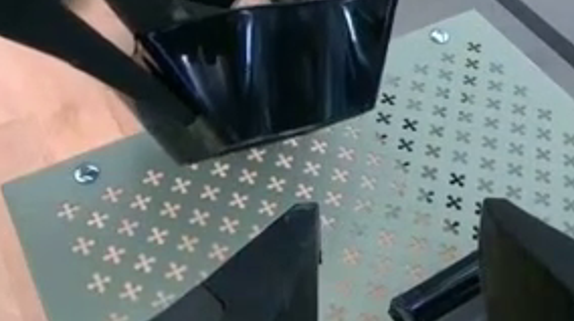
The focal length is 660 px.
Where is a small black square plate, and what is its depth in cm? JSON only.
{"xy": [277, 59], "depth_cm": 18.8}
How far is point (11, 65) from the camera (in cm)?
48.3
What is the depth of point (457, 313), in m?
0.208
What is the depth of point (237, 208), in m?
0.239
